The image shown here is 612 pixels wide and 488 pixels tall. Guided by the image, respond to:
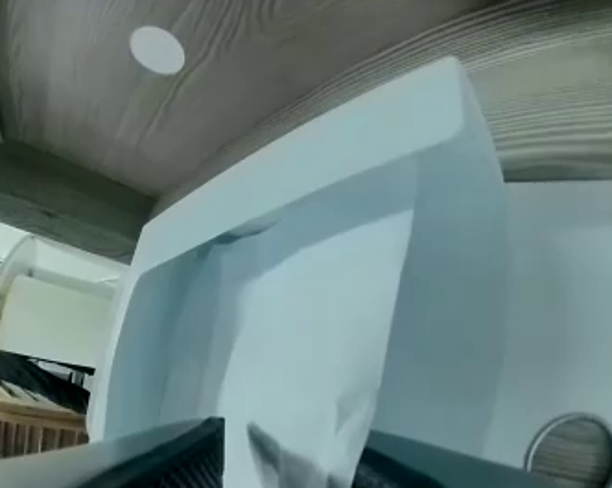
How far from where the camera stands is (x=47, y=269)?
116.0 cm

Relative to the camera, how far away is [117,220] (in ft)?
1.33

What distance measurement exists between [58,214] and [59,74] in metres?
0.24

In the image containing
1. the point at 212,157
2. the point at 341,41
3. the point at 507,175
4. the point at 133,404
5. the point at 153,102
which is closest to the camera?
the point at 507,175

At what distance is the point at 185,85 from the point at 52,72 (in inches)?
5.79

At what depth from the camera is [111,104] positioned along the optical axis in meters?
0.24

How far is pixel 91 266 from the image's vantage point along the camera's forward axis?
1.38 metres

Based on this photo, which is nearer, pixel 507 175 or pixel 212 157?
pixel 507 175

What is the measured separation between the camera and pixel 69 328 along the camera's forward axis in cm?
74.4

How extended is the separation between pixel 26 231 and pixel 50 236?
0.04m

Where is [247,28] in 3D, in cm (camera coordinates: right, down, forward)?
(-3.5, -15.4, 17.2)

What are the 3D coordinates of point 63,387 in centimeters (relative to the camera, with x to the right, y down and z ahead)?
(-136.7, 79.7, 107.1)

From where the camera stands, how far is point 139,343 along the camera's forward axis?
0.15 m

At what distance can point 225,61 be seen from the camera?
19.9 centimetres

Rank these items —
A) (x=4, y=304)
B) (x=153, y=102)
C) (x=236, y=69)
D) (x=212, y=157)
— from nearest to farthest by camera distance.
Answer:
(x=236, y=69)
(x=153, y=102)
(x=212, y=157)
(x=4, y=304)

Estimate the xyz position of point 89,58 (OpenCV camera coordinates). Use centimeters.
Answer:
(-18.4, -17.8, 18.3)

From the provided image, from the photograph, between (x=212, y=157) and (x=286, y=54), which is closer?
(x=286, y=54)

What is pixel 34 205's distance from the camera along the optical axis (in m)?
0.31

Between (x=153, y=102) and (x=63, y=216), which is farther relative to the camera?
(x=63, y=216)

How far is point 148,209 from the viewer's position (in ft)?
1.45

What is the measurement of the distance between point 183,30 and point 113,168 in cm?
28.1

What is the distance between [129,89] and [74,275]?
1675 millimetres

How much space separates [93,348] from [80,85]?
3.389 feet
